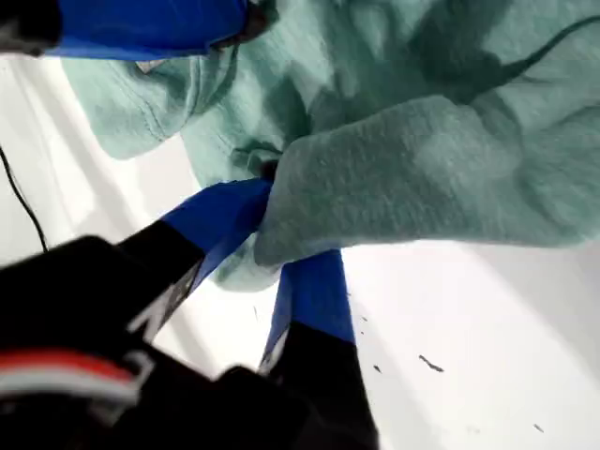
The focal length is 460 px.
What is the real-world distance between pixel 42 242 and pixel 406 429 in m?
0.377

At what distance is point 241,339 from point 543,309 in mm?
202

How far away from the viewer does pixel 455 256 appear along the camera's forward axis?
0.191m

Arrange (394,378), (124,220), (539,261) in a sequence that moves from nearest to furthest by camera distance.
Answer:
(539,261) < (394,378) < (124,220)

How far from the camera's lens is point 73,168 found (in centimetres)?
34.8

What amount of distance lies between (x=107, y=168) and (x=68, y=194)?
74 mm

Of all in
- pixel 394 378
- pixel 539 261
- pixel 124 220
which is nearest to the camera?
pixel 539 261

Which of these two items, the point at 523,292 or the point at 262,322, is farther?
the point at 262,322

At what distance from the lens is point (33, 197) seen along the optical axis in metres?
0.415

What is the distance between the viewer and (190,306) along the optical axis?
342 millimetres

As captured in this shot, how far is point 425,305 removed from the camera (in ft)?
0.698

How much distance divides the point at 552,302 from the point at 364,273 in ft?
0.266

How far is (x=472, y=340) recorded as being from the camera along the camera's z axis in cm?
20.7

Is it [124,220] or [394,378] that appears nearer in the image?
[394,378]

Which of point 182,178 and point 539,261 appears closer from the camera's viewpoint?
point 539,261

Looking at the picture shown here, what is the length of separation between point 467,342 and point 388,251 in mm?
54

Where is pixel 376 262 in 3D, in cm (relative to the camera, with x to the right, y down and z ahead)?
(3.8, 1.8, 21.8)

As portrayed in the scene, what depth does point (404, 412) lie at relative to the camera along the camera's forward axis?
255mm

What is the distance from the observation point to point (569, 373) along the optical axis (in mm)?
187

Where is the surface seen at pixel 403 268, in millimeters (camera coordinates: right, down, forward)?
(49, 20, 210)

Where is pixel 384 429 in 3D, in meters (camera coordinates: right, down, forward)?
(0.052, 0.120, 0.272)

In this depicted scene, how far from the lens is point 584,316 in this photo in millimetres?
172

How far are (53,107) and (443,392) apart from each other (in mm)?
307
